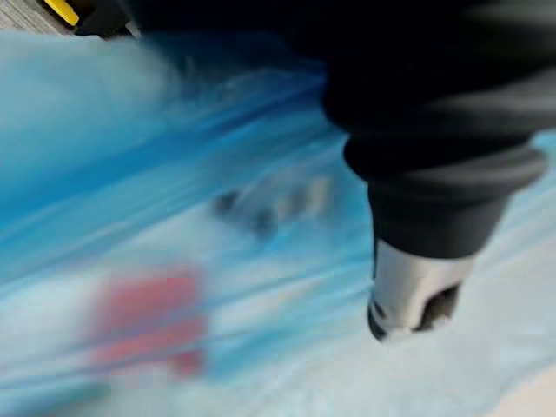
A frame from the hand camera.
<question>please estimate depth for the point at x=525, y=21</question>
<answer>11.4 centimetres</answer>
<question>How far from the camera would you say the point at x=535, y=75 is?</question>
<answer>13.0 centimetres</answer>
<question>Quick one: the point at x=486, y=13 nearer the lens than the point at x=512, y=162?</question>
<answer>Yes</answer>
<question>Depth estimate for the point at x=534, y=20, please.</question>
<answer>10.9 centimetres</answer>
